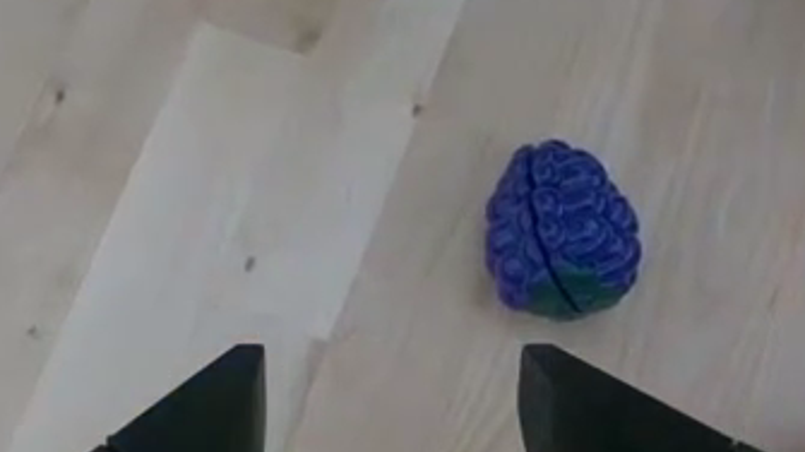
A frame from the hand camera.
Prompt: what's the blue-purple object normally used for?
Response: It looks like a model or toy, so probably for play, squeezing or showing anatomy.

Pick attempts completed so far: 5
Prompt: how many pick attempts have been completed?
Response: 5 pick attempts have been completed so far.

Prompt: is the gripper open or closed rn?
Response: Open, nothing held

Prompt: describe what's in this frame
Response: A small brain-shaped object sits on a pale wooden surface, with two dark gripper fingers at the bottom edge.

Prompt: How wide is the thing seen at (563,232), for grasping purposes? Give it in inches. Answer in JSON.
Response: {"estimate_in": 1.8}

